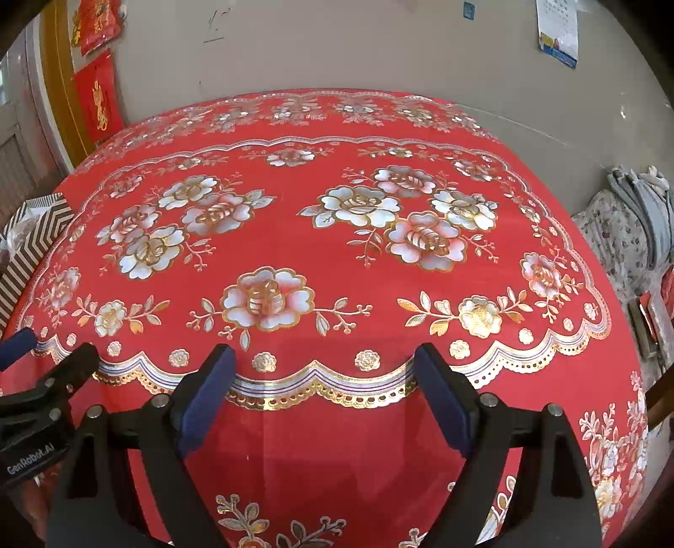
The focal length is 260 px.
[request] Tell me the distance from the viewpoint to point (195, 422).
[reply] ~6.7 cm
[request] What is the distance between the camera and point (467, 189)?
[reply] ~21.2 cm
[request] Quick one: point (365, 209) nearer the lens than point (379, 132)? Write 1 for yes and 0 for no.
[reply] 1
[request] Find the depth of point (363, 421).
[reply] ~10.2 cm
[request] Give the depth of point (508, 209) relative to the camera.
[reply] ~19.7 cm
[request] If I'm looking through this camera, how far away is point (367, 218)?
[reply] ~18.2 cm
